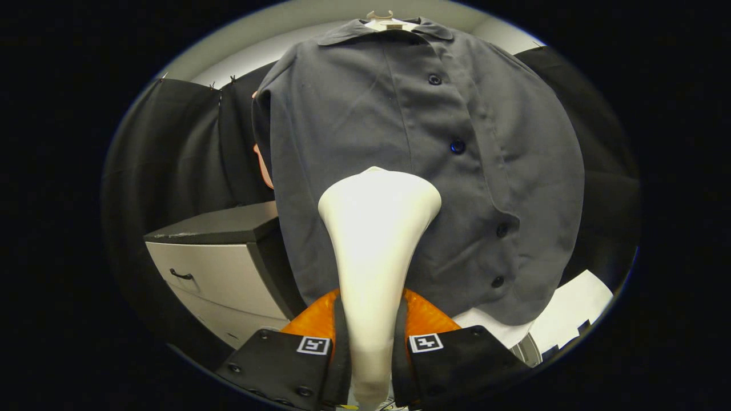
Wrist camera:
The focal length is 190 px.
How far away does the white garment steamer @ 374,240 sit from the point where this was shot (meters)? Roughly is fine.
Estimated at 0.12 m.

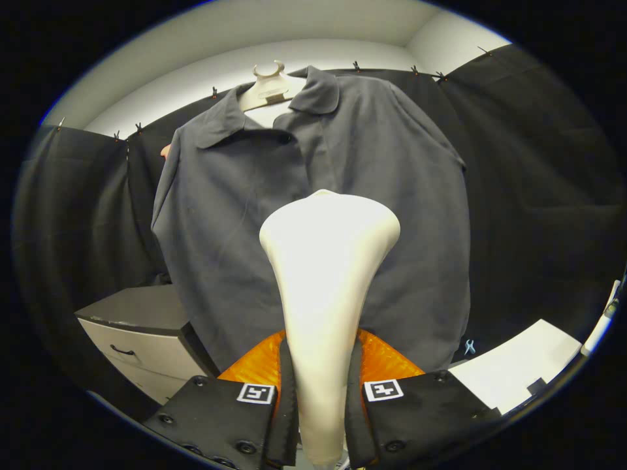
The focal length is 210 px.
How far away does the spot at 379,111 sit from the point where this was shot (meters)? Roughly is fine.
Estimated at 0.26 m.

